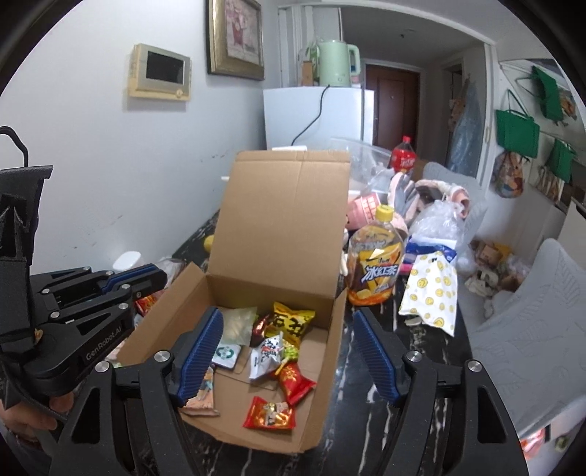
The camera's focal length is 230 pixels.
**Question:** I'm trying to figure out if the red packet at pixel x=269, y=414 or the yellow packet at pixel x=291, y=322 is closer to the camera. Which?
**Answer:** the red packet

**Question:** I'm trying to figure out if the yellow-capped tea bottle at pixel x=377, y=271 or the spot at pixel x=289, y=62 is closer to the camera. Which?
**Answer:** the yellow-capped tea bottle at pixel x=377, y=271

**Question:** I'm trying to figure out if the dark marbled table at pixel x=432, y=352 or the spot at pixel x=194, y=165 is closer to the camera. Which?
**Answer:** the dark marbled table at pixel x=432, y=352

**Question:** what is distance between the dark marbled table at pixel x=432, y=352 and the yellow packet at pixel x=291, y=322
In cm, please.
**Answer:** about 27.1 centimetres

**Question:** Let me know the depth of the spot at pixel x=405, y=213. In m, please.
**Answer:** about 0.592 metres

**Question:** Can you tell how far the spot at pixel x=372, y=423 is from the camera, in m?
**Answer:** about 0.240 metres

